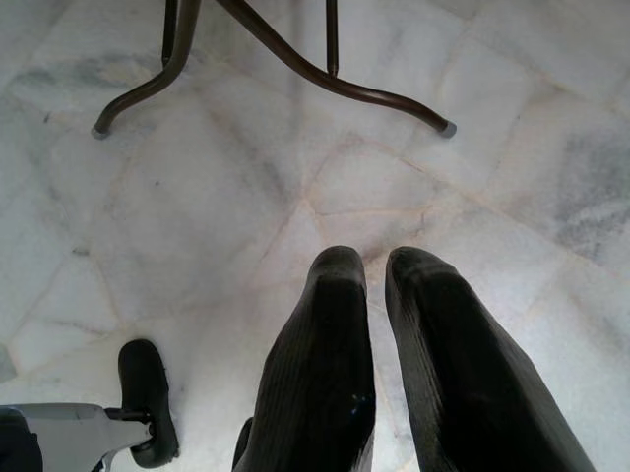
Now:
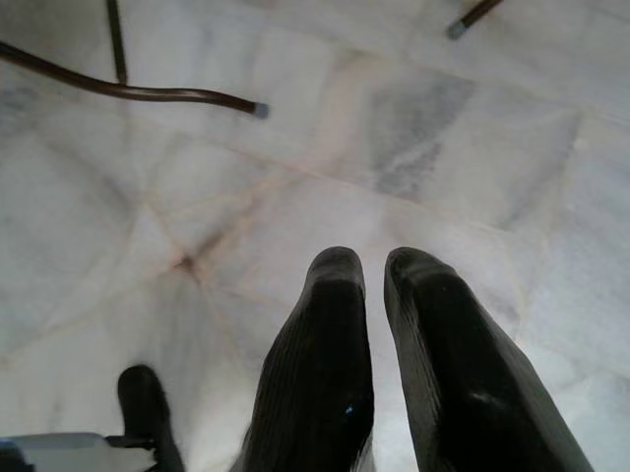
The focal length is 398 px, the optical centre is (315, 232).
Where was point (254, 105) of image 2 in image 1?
[445, 122]
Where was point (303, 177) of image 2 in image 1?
[479, 210]
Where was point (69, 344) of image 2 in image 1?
[207, 324]
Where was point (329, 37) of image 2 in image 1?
[524, 65]
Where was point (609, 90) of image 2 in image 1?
out of view
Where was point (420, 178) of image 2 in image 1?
[608, 241]
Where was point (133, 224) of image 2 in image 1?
[290, 217]
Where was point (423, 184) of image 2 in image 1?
[610, 248]
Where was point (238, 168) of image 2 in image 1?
[411, 185]
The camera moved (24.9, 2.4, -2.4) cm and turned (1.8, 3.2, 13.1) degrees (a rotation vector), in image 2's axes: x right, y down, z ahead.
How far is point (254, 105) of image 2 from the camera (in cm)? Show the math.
Match in image 1: (445, 122)
Lens distortion: small
Without the rotation = (445, 122) rotated by (-1.8, -3.2, -13.1) degrees = (394, 113)
Parallax in x = 394 - 254 = 140 px
Pixels from centre = 394 - 315 = 79 px
Depth = (focal length × move right - pixels from centre × move ahead) / parallax = (398 × 24.9 - 79 × (-2.4)) / 140 = (9910.2 - (-189.6)) / 140 = 10099.8 / 140 = 72.1 cm
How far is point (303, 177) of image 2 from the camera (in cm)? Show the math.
Match in image 1: (479, 210)
Lens distortion: small
Without the rotation = (479, 210) rotated by (-1.8, -3.2, -13.1) degrees = (446, 189)
Parallax in x = 446 - 303 = 143 px
Pixels from centre = 446 - 315 = 131 px
Depth = (focal length × move right - pixels from centre × move ahead) / parallax = (398 × 24.9 - 131 × (-2.4)) / 143 = (9910.2 - (-314.4)) / 143 = 10224.6 / 143 = 71.5 cm
